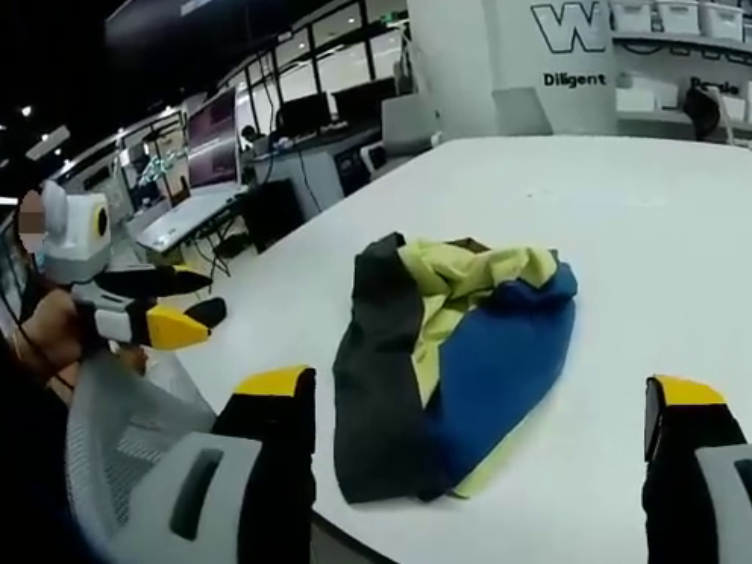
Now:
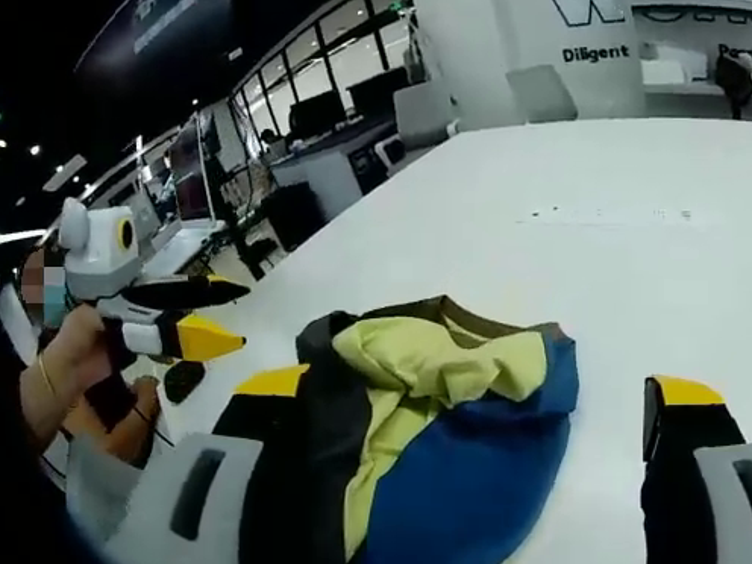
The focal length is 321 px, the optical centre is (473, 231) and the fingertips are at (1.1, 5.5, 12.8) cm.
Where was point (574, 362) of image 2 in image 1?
[571, 270]
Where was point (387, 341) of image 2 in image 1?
[437, 253]
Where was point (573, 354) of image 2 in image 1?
[569, 269]
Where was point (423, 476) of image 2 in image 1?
[474, 342]
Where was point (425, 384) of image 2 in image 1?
[473, 277]
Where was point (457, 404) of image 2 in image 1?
[499, 284]
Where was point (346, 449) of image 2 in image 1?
[405, 334]
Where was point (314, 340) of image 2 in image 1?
[381, 252]
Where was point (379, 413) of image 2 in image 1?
[430, 309]
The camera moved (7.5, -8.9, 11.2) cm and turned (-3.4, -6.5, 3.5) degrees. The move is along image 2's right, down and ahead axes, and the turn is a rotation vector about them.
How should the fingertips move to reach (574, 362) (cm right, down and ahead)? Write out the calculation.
Match in image 1: (571, 270)
Lens distortion: too large to triangulate
Depth by eye: about 23.4 cm
Right of the camera: about 8.1 cm
Down from the camera: about 10.5 cm
From the fingertips = (right, down, depth) - fingertips = (8.1, 10.5, 23.4) - (1.1, 5.5, 12.8) = (7.0, 5.0, 10.6) cm
Would the fingertips close on that exact spot? no
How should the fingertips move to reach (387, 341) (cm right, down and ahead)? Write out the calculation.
Match in image 1: (437, 253)
Lens distortion: too large to triangulate
Depth by eye: about 25.3 cm
Right of the camera: about -7.3 cm
Down from the camera: about 9.3 cm
From the fingertips = (right, down, depth) - fingertips = (-7.3, 9.3, 25.3) - (1.1, 5.5, 12.8) = (-8.4, 3.8, 12.5) cm
Would the fingertips close on that exact spot? no
